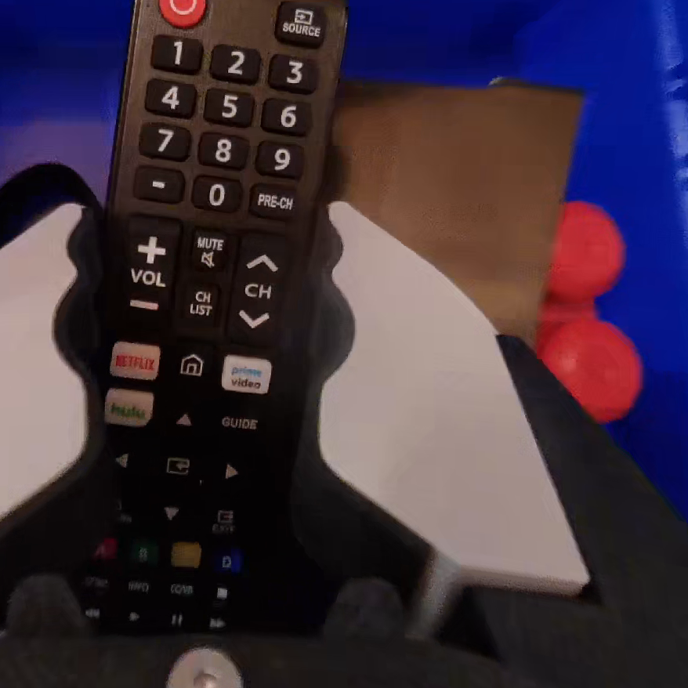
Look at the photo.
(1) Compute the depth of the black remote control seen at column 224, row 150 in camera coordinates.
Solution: 0.119 m
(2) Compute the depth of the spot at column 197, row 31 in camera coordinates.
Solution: 0.112 m
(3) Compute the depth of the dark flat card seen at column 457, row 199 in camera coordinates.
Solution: 0.176 m
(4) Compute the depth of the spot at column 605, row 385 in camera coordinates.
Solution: 0.179 m
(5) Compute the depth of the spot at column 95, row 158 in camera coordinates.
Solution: 0.177 m
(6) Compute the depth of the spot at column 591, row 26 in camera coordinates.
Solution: 0.194 m
